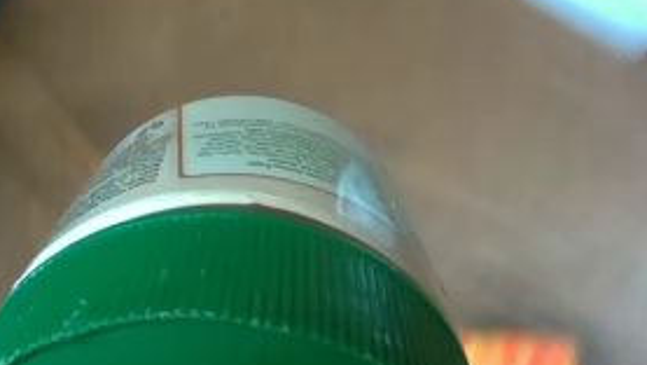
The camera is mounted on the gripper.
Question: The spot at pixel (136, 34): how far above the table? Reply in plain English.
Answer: The spot at pixel (136, 34) is 0 mm above the table.

